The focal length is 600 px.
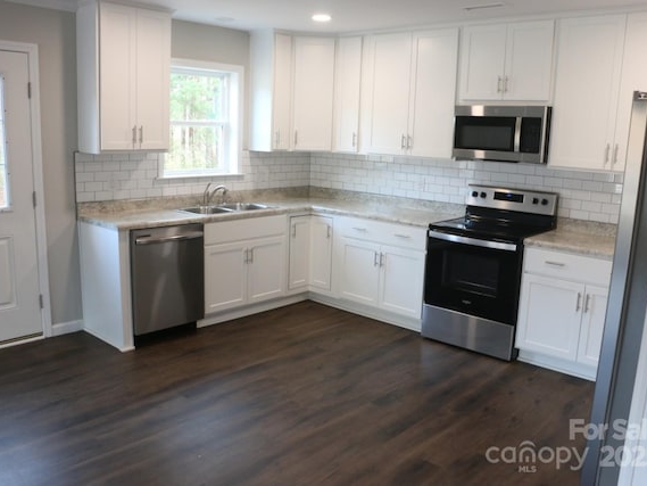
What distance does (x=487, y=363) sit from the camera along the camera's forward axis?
424 cm

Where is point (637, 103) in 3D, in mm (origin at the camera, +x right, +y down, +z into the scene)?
(827, -369, 1591)

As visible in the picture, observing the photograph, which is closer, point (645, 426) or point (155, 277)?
point (645, 426)

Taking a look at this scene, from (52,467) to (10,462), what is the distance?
0.22 meters

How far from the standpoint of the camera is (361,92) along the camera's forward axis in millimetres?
5278

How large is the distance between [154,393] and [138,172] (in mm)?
1928

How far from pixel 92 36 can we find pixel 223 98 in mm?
1491

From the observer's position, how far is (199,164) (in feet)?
17.6

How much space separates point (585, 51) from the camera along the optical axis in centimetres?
402

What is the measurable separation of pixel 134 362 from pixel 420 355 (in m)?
1.99

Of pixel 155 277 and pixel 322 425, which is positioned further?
pixel 155 277

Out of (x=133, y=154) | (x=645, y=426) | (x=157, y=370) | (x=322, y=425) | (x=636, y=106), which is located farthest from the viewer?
(x=133, y=154)

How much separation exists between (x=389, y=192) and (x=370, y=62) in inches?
46.2

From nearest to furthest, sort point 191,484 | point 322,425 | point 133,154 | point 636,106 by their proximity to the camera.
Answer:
point 636,106
point 191,484
point 322,425
point 133,154

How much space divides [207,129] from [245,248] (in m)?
1.21

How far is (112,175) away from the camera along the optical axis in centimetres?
464

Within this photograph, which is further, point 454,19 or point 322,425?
point 454,19

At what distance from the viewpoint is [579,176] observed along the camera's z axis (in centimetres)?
442

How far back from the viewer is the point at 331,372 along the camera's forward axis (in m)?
4.01

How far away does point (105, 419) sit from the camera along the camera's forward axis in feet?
10.8

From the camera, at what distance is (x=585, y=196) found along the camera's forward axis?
14.5ft

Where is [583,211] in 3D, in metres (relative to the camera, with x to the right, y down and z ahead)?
(1.91, -0.23, 4.43)

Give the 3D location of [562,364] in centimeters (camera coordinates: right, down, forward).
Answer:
(164, 83, 413)
